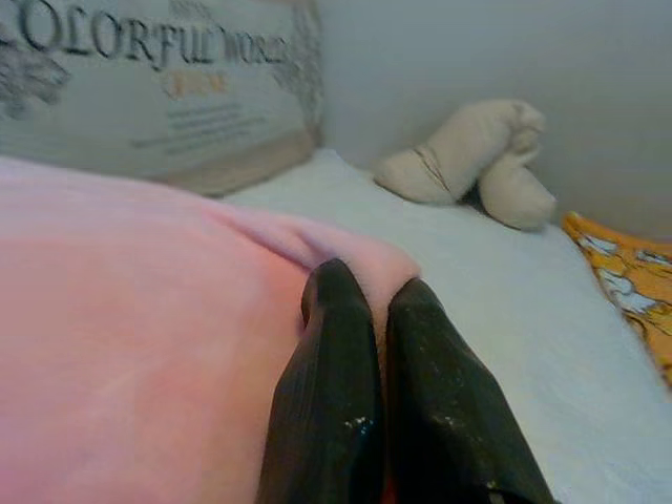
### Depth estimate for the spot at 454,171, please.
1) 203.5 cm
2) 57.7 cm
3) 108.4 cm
3)

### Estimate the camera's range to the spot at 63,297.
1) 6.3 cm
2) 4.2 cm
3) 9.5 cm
3)

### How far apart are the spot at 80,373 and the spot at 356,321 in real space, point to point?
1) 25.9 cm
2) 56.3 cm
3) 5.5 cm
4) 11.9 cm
3)

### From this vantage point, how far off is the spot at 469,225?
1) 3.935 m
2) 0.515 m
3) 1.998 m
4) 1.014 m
4)

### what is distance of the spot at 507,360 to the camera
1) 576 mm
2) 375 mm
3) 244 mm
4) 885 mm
1)

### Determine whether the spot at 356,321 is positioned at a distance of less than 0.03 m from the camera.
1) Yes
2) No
2)

